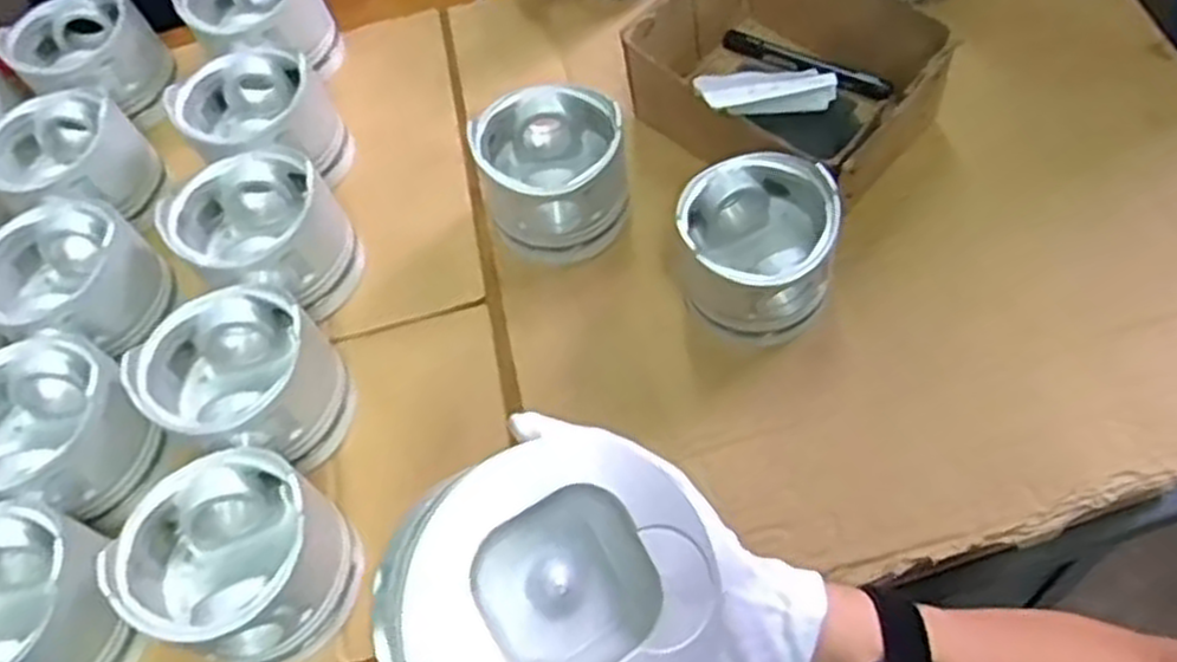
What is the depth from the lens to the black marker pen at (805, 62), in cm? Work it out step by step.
Edges: (722, 37), (894, 94)
Actual span parallel to the image plane ≈ 14.5 cm
Span in the image = √((894 − 722)² + (94 − 37)²) = 181 px
Focal length ≈ 930 px
Distance from the camera = focal length × actual span / span in the image = 930 × 14.5 / 181 = 74.5 cm
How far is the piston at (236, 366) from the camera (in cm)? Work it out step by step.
Edges: (122, 376), (349, 376)
Actual span parallel to the image plane ≈ 14.2 cm
Span in the image = 349 − 122 = 227 px
Distance from the camera = focal length × actual span / span in the image = 930 × 14.2 / 227 = 58.2 cm
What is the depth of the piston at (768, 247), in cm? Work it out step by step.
Edges: (763, 151), (762, 343)
Actual span parallel to the image plane ≈ 12.8 cm
Span in the image = √((763 − 762)² + (343 − 151)²) = 192 px
Distance from the camera = focal length × actual span / span in the image = 930 × 12.8 / 192 = 62.0 cm
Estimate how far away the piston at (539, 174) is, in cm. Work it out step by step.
Edges: (548, 84), (548, 263)
Actual span parallel to the image plane ≈ 12.8 cm
Span in the image = 263 − 84 = 179 px
Distance from the camera = focal length × actual span / span in the image = 930 × 12.8 / 179 = 66.5 cm
